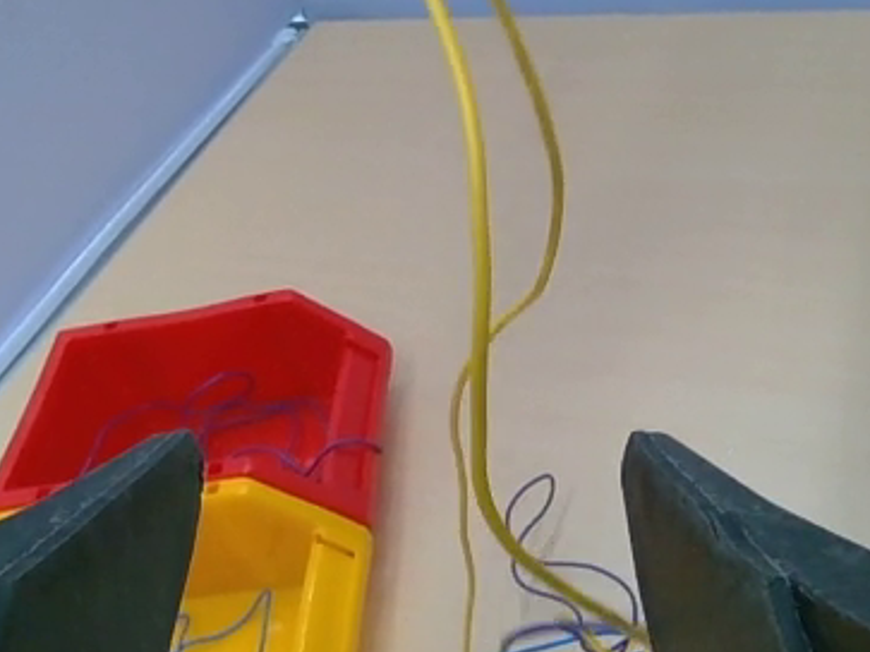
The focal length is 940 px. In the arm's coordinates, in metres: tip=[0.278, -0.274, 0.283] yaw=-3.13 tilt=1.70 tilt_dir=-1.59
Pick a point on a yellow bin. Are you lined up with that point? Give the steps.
Yellow bin: pixel (264, 646)
Where the gripper would land if it went straight down: below the picture
Error right in the picture ~ -0.152 m
Error up in the picture ~ 0.122 m
Picture right, in the arm's axes = (cos(yaw), sin(yaw)) = (cos(-3.13), sin(-3.13)) = (-1.000, -0.012)
Picture up, in the arm's axes = (-sin(yaw), cos(yaw)) = (0.012, -1.000)
Move = error right * picture right + error up * picture up = -0.152 * (-1.000, -0.012) + 0.122 * (0.012, -1.000) = (0.153, -0.120) m
Goal = tip + move = (0.278, -0.274) + (0.153, -0.120) = (0.431, -0.394) m
Distance to move = sqrt(0.153**2 + (-0.120)**2) = 0.194 m
Lined up (within 0.02 m)? 0.194 >= 0.02, so no
